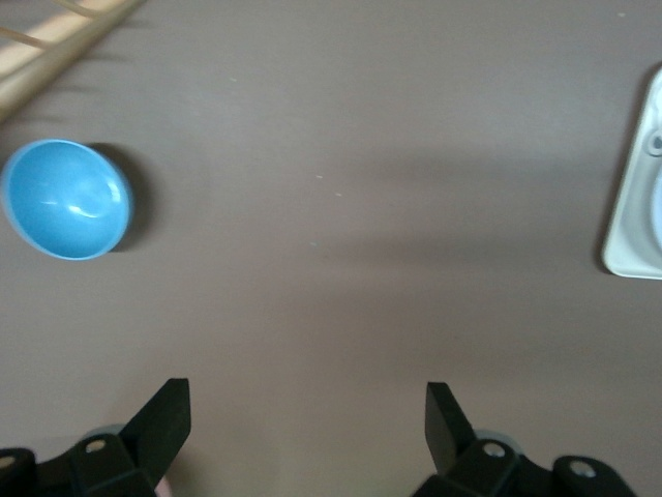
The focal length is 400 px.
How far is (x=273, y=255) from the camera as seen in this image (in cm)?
52.1

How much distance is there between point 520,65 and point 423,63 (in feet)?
0.38

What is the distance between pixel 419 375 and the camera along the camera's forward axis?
0.57 m

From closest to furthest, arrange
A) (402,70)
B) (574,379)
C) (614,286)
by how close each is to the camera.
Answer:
(402,70) < (614,286) < (574,379)

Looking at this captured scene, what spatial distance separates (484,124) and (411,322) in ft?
0.89

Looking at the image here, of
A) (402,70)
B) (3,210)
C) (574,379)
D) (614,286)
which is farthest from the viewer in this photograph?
(574,379)

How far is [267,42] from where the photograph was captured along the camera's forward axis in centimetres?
45.7

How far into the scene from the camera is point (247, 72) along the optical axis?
0.46 meters

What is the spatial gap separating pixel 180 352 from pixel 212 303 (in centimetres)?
8.8

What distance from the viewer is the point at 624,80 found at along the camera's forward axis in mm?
475

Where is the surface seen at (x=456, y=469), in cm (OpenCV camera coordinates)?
(3.0, 5.3, 9.8)

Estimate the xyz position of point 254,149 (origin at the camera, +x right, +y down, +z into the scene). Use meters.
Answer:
(-0.096, -0.126, 0.487)

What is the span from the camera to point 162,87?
0.47 metres

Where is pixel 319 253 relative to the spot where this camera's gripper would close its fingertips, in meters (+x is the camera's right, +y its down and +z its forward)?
(-0.009, -0.062, 0.358)

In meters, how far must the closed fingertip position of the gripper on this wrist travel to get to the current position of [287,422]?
0.47

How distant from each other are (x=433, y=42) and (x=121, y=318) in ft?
1.73

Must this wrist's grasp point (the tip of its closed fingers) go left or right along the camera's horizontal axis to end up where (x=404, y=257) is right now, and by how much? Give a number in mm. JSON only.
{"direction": "right", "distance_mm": 103}

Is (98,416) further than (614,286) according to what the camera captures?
Yes

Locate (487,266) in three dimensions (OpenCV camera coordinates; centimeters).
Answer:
(20.4, 1.8, 53.2)

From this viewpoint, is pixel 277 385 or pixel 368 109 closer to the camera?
pixel 368 109

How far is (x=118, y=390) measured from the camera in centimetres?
56.9

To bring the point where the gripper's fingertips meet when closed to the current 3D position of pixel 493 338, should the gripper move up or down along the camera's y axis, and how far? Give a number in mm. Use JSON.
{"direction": "down", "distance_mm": 56}

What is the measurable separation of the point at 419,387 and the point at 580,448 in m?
0.28

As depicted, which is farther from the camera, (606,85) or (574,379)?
(574,379)

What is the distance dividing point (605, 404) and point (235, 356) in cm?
54.7

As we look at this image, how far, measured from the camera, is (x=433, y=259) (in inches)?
20.76

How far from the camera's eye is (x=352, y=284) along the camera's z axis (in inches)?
21.01
